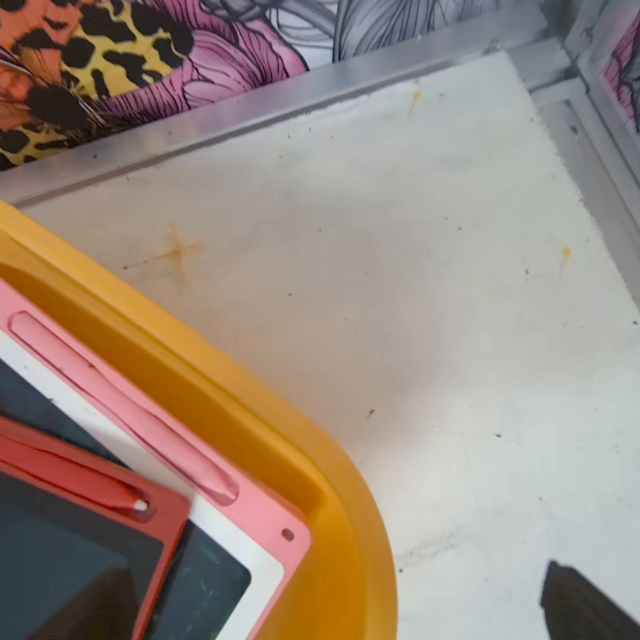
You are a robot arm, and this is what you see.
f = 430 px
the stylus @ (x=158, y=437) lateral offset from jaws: 0.08 meters left
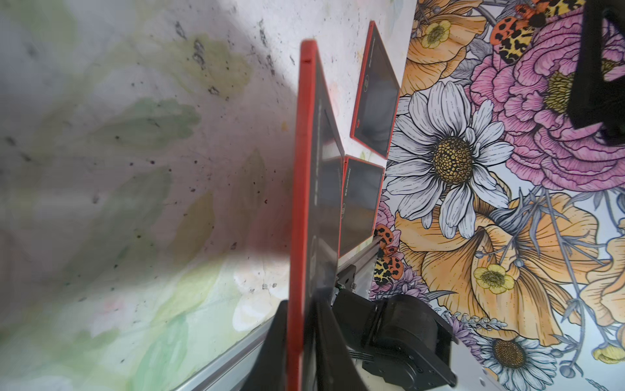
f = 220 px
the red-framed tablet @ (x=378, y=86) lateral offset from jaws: 0.12 meters right
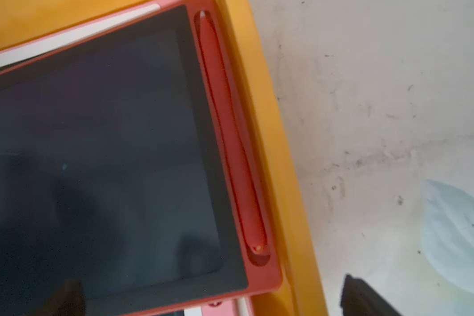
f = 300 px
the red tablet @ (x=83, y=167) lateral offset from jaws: 0.07 meters left
